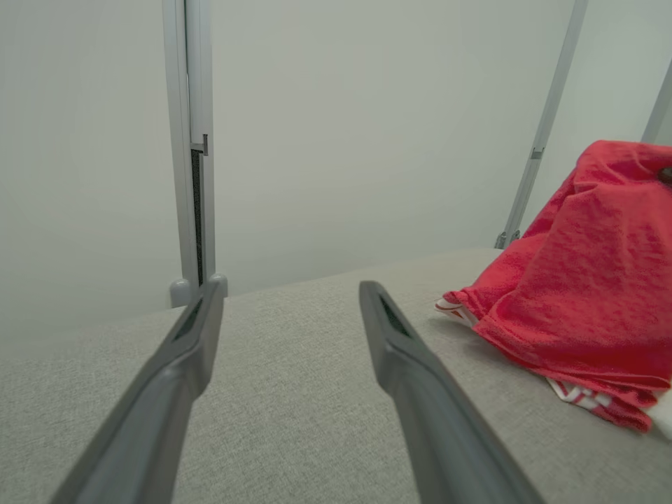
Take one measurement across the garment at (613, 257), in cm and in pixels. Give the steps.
Actual size ≈ 20.2 cm
Endpoints: (551, 387), (668, 146)
Size in pixels = √((668 - 551)² + (387 - 146)²) = 268 px
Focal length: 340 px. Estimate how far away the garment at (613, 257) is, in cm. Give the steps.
Distance from the camera = focal length · actual size / size in pixels = 340 · 20.2 / 268 = 25.6 cm
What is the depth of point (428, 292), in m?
0.409
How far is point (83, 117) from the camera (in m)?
0.471
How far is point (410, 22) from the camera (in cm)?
66.6
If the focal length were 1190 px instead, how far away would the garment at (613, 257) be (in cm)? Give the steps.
Distance from the camera = focal length · actual size / size in pixels = 1190 · 20.2 / 268 = 89.7 cm
